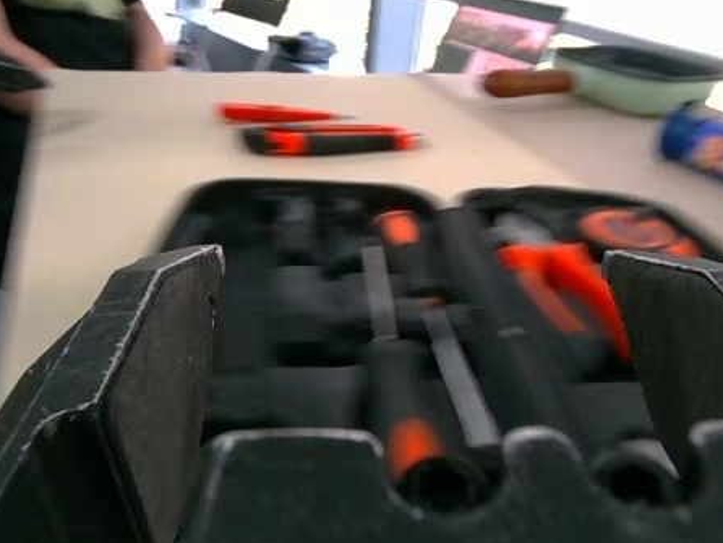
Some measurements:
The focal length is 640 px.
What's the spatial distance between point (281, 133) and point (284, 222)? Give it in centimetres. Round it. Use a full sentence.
A string stretched from point (281, 133) to point (284, 222) would measure 17 centimetres.
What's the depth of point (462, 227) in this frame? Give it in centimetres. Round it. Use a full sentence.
The camera is separated from point (462, 227) by 34 centimetres.
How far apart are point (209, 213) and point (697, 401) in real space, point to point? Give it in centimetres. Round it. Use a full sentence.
A straight line from point (209, 213) to point (697, 401) would be 30 centimetres long.
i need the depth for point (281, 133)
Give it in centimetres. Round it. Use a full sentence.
The estimated depth of point (281, 133) from the camera is 49 centimetres.
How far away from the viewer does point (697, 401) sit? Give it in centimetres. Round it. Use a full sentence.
The depth of point (697, 401) is 8 centimetres.
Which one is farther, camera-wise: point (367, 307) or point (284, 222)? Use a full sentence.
Between point (367, 307) and point (284, 222), the more distant from the lens is point (284, 222).
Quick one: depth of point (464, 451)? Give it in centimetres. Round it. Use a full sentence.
In camera coordinates, point (464, 451) has a depth of 21 centimetres.
